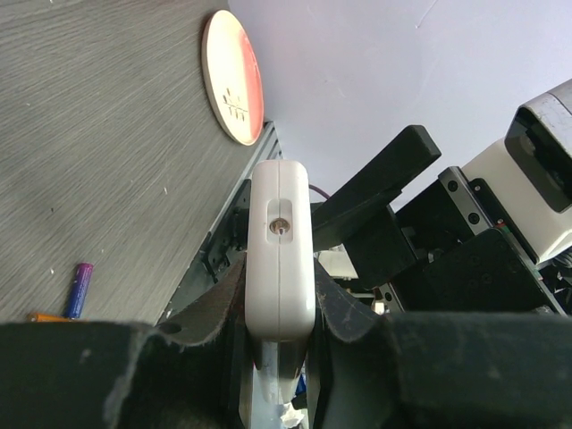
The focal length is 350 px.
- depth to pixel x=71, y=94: 0.284 metres
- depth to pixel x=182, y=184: 0.429 metres
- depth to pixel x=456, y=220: 0.188 metres
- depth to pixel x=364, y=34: 0.617 metres
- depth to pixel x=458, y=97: 0.656 metres
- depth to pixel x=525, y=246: 0.164 metres
